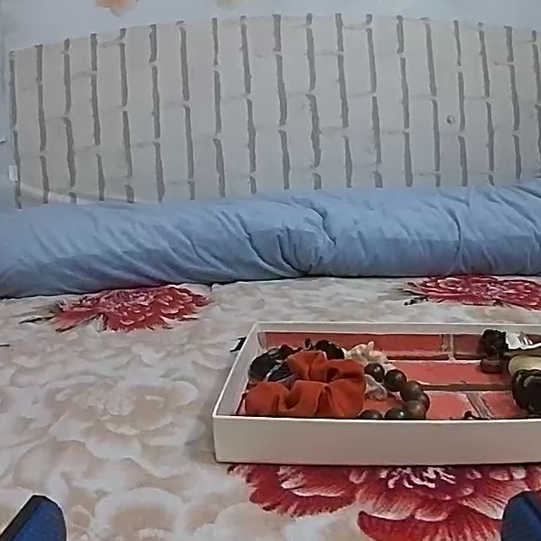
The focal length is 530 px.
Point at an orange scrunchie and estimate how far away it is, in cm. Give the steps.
Location: (325, 387)
Endpoints: (259, 383), (366, 385)
Size in pixels = √((366 − 259)² + (385 − 383)²) = 107 px
Real size ≈ 7.9 cm
Distance = focal length × real size ÷ size in pixels = 530 × 7.9 ÷ 107 = 39.1 cm
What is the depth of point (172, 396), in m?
0.474
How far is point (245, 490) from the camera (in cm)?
33.0
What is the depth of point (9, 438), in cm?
39.3
